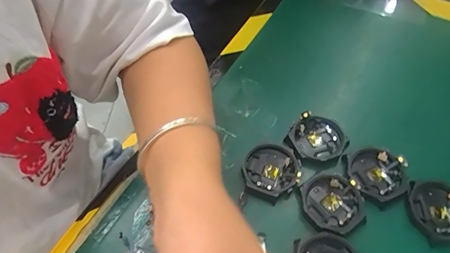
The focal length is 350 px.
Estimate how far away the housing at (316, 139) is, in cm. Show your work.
Edge pixels: (293, 124), (338, 158)
True span ≈ 5.3 cm
Span in pixels = sqrt((338 - 293)^2 + (158 - 124)^2) = 56 px
Depth = focal length * true span / span in pixels = 350 * 5.3 / 56 = 33.1 cm
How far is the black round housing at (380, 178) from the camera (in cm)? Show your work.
Edge pixels: (347, 173), (405, 173)
True span ≈ 5.0 cm
Span in pixels = 405 - 347 = 58 px
Depth = focal length * true span / span in pixels = 350 * 5.0 / 58 = 30.2 cm
